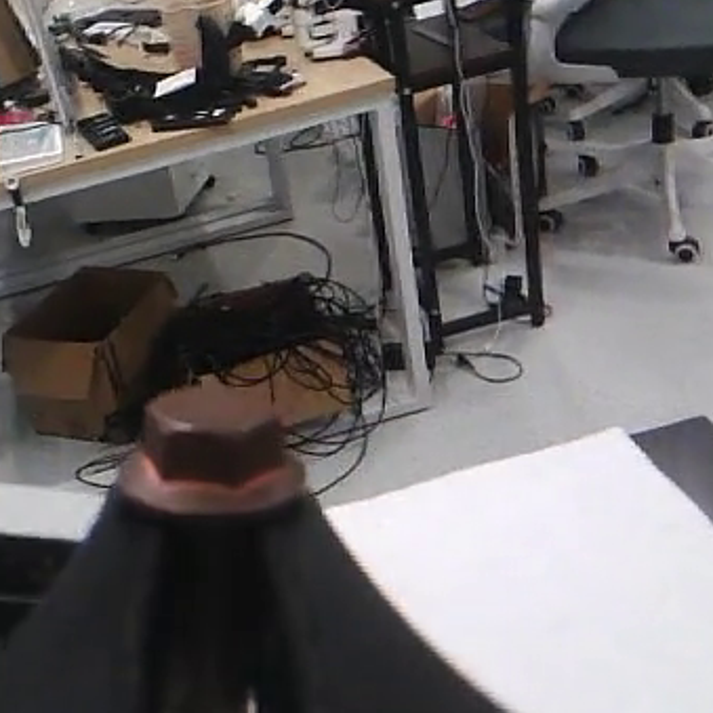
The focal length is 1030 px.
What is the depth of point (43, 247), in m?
3.390
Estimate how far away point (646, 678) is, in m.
0.685
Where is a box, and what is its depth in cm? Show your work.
Position in the image: (74, 356)
Edges: (26, 413), (164, 275)
Apparent size = √((164 − 26)² + (413 − 275)²) = 195 px
Actual size ≈ 45.4 cm
Depth = focal length × actual size ÷ apparent size = 1030 × 45.4 ÷ 195 = 239.8 cm
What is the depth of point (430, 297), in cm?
231.5
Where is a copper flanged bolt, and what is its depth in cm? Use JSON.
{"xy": [211, 459], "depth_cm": 10.7}
